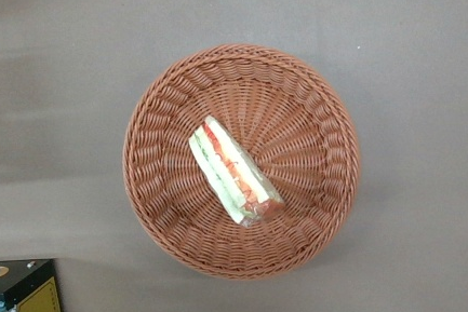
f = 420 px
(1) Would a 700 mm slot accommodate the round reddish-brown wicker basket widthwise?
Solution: Yes
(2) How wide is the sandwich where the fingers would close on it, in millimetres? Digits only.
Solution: 56
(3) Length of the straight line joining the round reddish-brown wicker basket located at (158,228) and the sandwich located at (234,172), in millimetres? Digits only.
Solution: 140
